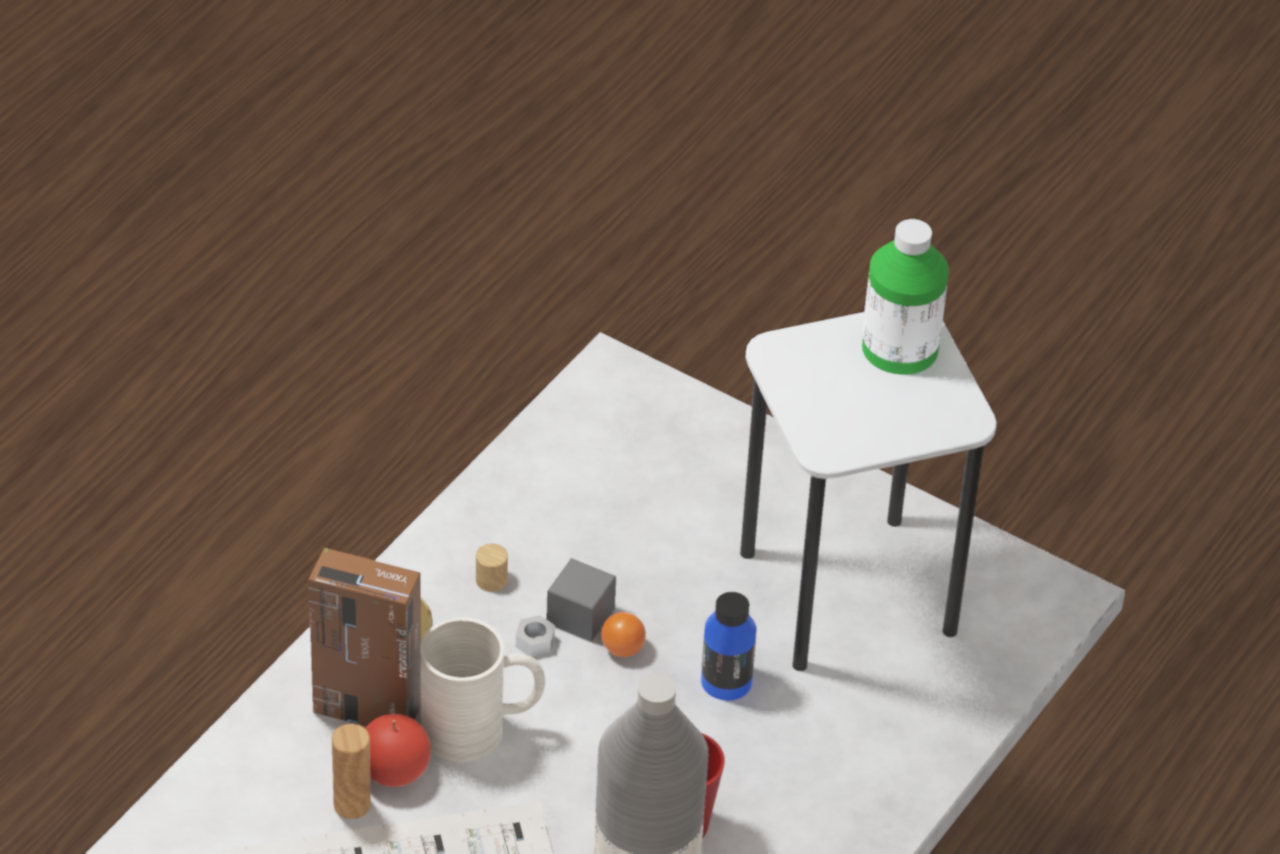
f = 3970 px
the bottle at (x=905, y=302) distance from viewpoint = 3.4 metres
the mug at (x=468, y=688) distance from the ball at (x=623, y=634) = 0.2 metres
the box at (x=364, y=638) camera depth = 3.4 metres
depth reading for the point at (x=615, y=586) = 3.5 metres
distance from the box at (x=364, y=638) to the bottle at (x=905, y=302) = 0.5 metres
